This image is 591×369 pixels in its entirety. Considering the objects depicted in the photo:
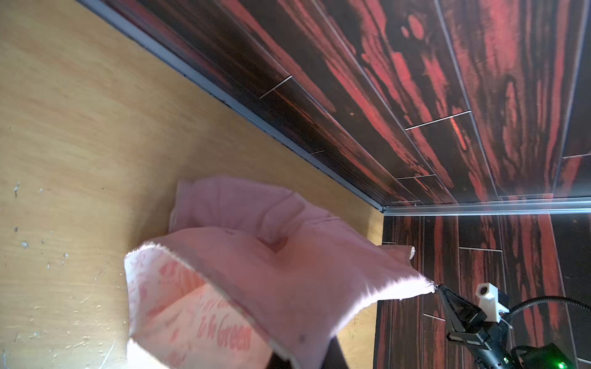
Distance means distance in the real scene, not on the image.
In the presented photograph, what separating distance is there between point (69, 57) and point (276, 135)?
35.8cm

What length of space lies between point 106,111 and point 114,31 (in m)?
0.124

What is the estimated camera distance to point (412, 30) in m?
0.267

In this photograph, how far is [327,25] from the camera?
11.21 inches

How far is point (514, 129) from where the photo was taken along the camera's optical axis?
37.7 cm

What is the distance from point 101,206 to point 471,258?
37.68 inches

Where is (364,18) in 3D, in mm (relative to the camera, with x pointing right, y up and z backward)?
(76, 204, -266)

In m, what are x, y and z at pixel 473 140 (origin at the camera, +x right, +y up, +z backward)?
(0.343, 0.092, -0.423)

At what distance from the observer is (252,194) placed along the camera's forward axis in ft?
1.457

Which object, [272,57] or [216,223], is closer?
[272,57]

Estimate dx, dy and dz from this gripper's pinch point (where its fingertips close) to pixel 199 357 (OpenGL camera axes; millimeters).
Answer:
(-99, -99, -103)

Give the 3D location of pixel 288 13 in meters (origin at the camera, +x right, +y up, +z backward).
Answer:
(-0.023, 0.222, -0.282)

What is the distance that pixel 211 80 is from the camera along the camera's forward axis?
0.430 meters

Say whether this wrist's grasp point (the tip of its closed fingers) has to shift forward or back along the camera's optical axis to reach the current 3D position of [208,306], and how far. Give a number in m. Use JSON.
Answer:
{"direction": "forward", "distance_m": 0.137}

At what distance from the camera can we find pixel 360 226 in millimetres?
772

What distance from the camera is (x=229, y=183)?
0.422 meters

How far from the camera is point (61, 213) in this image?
0.886 feet

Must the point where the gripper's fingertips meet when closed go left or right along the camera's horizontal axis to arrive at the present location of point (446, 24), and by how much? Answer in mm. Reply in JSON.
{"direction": "right", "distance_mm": 172}

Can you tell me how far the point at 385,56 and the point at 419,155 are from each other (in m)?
0.283

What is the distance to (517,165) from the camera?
1.556ft

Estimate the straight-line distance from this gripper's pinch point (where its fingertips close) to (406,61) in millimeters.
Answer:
343

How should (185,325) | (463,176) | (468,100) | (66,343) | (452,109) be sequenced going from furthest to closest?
(463,176)
(452,109)
(468,100)
(66,343)
(185,325)

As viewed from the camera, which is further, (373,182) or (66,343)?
(373,182)

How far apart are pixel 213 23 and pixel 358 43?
222 millimetres

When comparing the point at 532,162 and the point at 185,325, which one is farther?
the point at 532,162

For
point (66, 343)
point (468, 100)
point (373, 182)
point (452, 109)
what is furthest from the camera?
point (373, 182)

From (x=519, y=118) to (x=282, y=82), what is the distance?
1.367 ft
